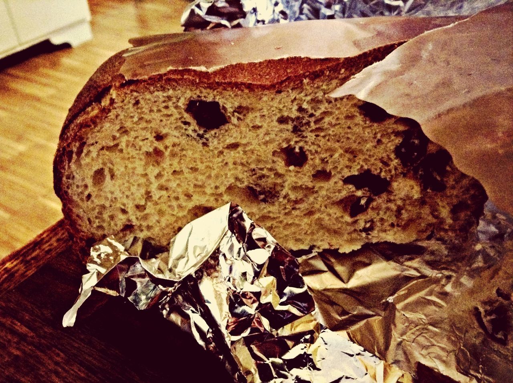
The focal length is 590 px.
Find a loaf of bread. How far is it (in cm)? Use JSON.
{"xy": [257, 140], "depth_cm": 24.0}
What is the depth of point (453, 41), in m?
0.22
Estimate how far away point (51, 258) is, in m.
0.26
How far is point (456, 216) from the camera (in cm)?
25.9
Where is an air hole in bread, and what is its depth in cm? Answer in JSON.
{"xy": [368, 182], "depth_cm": 25.4}
